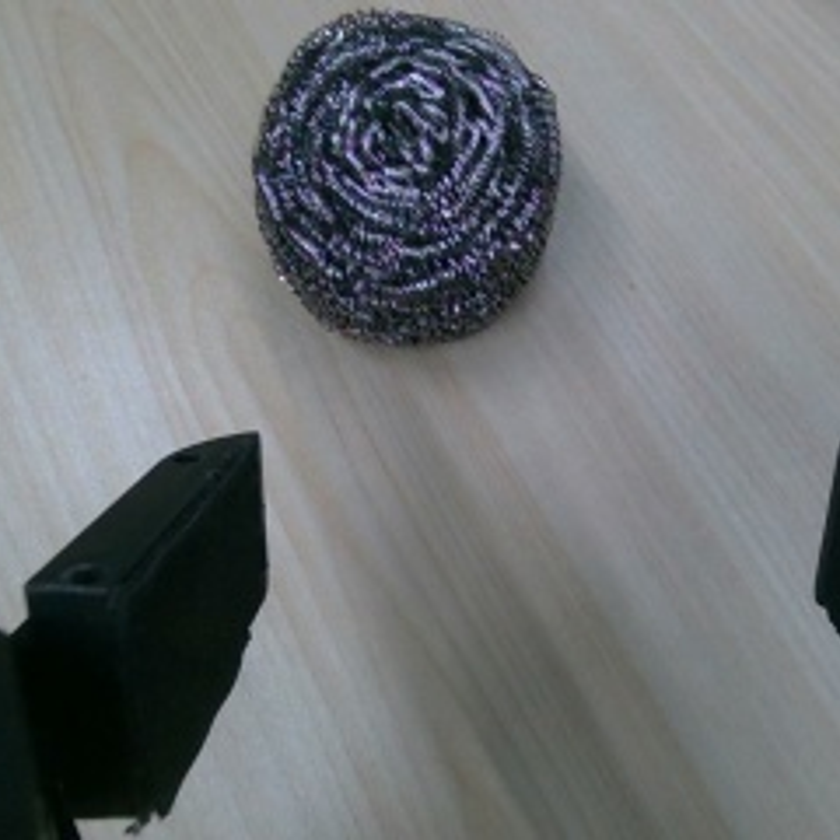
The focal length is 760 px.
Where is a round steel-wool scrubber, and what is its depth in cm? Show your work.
Location: (411, 169)
Opposite edges: (258, 153), (551, 206)
Apparent span = sqrt((551 - 258)^2 + (206 - 153)^2) = 298 px
Real span: about 5.4 cm
Depth = focal length * real span / apparent span = 760 * 5.4 / 298 = 13.8 cm
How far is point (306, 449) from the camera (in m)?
0.160
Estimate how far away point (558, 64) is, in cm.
18.0
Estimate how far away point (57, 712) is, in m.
0.065
